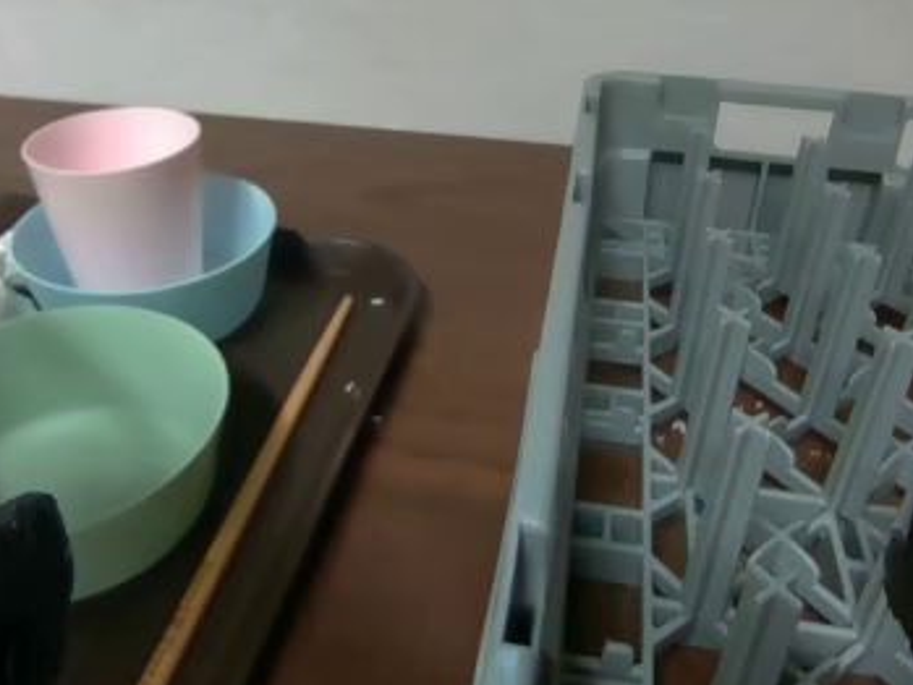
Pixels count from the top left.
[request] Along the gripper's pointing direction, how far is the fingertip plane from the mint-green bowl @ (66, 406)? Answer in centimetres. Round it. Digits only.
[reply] 21
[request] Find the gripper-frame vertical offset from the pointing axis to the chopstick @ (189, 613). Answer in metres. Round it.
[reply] 0.14 down
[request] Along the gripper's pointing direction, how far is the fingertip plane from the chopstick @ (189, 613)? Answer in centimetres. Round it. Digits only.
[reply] 12
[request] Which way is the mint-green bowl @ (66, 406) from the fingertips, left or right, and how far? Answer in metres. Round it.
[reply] 0.16 to the left
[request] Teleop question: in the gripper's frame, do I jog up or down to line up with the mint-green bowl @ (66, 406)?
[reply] down
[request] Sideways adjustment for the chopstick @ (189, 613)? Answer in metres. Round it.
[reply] 0.09 to the left
